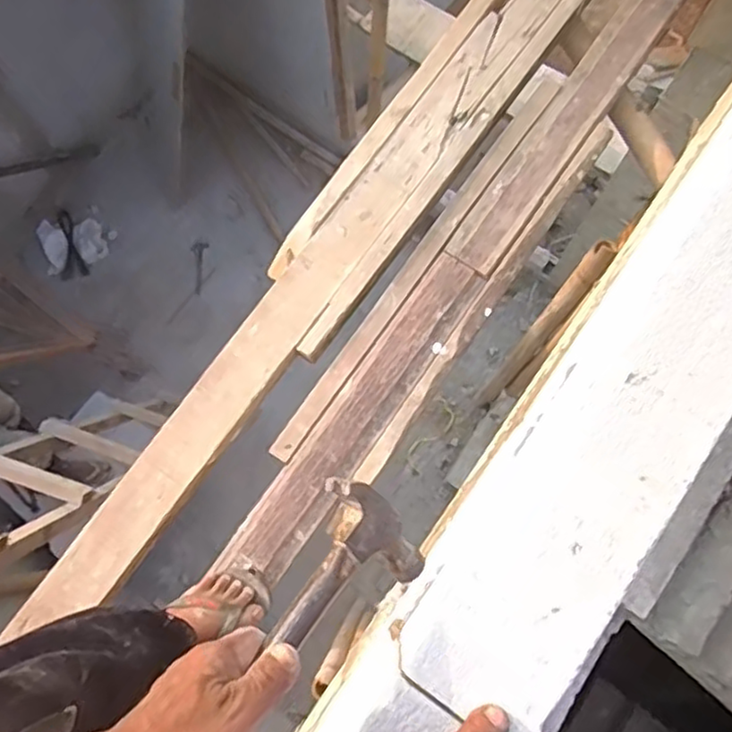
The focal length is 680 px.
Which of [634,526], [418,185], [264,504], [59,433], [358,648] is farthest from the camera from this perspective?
[59,433]

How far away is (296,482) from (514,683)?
0.70m

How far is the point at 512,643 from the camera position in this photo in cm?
46.9

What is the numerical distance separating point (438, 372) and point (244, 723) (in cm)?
84.5

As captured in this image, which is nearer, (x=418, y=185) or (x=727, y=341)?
(x=727, y=341)

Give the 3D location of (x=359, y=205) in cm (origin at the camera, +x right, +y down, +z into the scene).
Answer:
(-1.2, -29.3, 123.8)

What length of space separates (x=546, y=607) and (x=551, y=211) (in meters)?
0.91

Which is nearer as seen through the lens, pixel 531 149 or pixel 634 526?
pixel 634 526

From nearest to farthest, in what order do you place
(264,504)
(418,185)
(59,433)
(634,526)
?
(634,526), (264,504), (418,185), (59,433)

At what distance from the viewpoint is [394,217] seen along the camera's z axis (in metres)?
1.23

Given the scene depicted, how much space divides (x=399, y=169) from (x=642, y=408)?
0.86m

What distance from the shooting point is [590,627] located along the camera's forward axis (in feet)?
1.54

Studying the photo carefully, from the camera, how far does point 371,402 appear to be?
1.16 meters

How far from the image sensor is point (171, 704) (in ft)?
1.19

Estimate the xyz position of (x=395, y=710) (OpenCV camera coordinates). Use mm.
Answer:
(20, 235, 464)

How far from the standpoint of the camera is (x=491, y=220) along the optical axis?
1236mm

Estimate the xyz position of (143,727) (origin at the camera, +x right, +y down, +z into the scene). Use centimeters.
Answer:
(-11.6, 19.0, 35.5)

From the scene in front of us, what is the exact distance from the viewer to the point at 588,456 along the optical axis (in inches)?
19.44

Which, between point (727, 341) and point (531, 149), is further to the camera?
point (531, 149)

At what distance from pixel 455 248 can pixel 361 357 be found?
10.44 inches

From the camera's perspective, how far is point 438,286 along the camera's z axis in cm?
121.1

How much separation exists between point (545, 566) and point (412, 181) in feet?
2.95

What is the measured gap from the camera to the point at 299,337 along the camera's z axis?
1177mm
